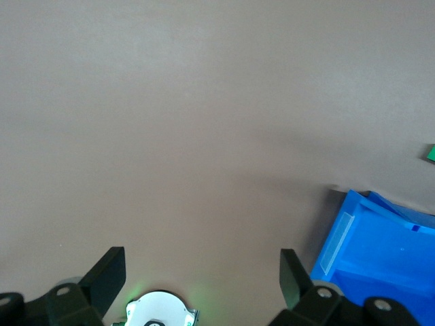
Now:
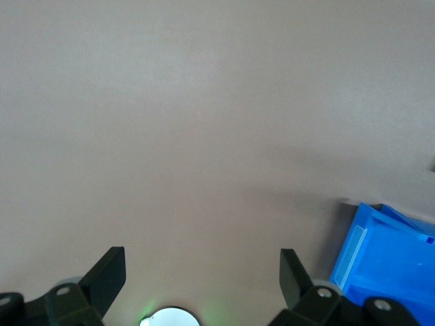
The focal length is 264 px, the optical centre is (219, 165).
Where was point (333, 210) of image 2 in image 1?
[322, 197]
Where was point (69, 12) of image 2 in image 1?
out of view
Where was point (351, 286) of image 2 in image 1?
[336, 270]
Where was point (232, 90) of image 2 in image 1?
[222, 70]
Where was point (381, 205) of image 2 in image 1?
[369, 192]
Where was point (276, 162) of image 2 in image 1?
[267, 147]
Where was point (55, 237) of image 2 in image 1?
[36, 221]
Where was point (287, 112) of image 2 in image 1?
[279, 95]
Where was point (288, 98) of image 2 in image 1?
[280, 80]
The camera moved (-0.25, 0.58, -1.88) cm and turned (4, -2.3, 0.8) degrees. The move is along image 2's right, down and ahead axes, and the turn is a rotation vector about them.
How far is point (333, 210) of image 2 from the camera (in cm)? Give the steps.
Match in image 1: (322, 197)
Lens distortion: small
Without the rotation = (322, 197) rotated by (-4, 2.3, -0.8) degrees = (336, 215)
Parallax in y = 215 - 210 = 5 px, too small to triangulate
Estimated depth ~ 60.2 cm
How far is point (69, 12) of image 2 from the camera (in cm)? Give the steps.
Match in image 1: out of view, so can't triangulate
Estimated depth ~ 54.6 cm
